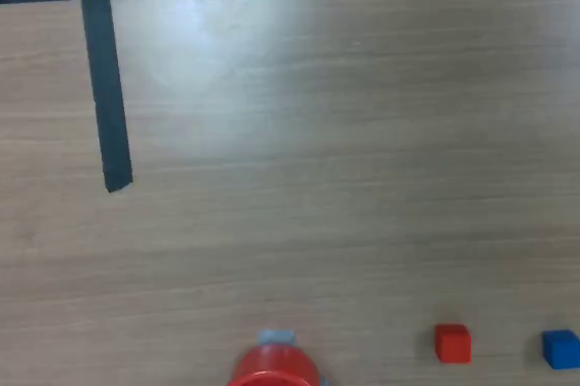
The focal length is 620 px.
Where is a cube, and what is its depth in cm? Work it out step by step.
Pixel: (562, 345)
Endpoints: (562, 330), (562, 369)
Size in the image = 369 - 330 = 39 px
Physical size: about 3.4 cm
Depth = focal length * physical size / size in the image = 620 * 3.4 / 39 = 54.1 cm
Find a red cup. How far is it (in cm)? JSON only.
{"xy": [280, 369], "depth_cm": 49.6}
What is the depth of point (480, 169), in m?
0.540
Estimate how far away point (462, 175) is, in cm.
54.0
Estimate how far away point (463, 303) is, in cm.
55.9
